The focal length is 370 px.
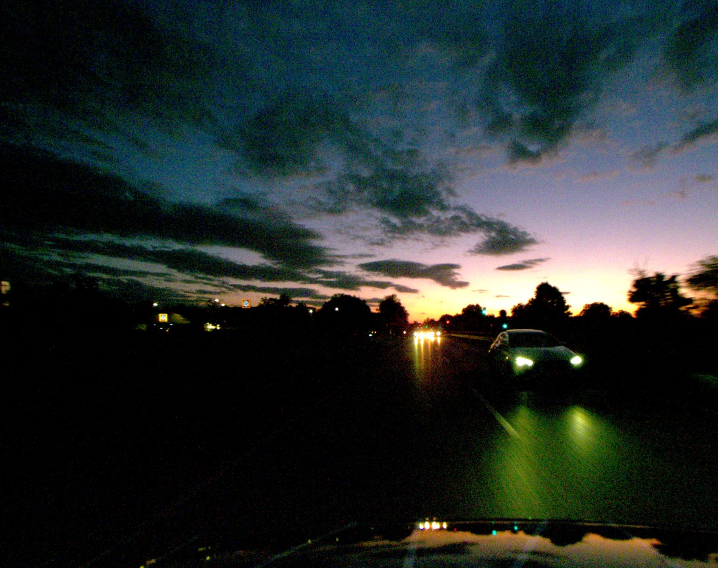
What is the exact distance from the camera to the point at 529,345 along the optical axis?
39.0 feet

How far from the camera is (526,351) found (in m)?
10.3

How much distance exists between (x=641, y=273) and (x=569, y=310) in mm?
48159

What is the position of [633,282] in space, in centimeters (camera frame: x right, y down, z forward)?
(2605, -31, 2993)

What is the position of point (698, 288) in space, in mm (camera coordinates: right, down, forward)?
(25480, 152, 22908)

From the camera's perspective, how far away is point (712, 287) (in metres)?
21.7

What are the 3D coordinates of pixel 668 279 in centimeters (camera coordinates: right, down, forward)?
(2720, -55, 2737)

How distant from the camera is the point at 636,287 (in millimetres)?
30395

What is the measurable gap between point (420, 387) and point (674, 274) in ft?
103

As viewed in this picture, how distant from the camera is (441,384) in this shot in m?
10.4

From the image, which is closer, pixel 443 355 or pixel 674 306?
pixel 443 355

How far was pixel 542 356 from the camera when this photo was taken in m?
9.81

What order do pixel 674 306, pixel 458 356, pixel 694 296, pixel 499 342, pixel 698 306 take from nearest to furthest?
pixel 499 342 < pixel 458 356 < pixel 698 306 < pixel 694 296 < pixel 674 306

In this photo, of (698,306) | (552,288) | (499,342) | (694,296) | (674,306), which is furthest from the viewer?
(552,288)

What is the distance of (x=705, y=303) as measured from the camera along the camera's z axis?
944 inches

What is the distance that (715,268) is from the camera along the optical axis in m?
22.2

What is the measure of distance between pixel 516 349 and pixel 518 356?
79cm

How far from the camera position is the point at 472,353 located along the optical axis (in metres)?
21.7

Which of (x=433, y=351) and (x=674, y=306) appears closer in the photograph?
(x=433, y=351)

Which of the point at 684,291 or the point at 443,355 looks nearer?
the point at 443,355

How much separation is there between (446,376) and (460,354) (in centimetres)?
1051

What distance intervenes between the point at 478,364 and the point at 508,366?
5542 millimetres

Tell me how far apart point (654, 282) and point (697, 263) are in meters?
5.41
